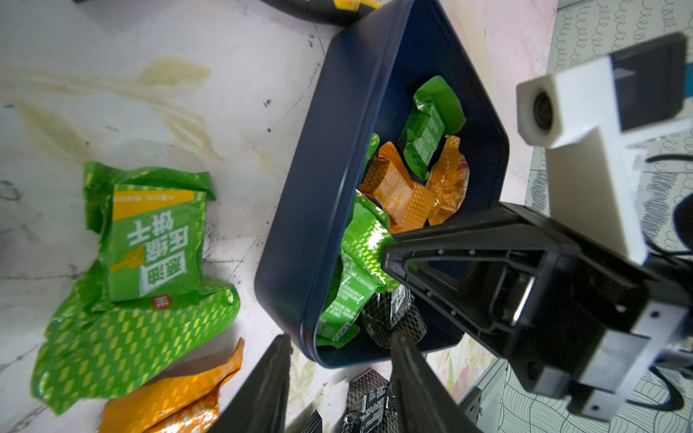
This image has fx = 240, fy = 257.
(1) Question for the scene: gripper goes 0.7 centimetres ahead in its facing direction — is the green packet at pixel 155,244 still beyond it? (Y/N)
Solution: Y
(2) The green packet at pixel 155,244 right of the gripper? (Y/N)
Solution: N
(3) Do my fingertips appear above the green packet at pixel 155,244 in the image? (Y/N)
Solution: N
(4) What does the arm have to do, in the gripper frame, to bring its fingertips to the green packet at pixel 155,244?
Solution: left by 7.4 centimetres, up by 3.4 centimetres, forward by 1.8 centimetres
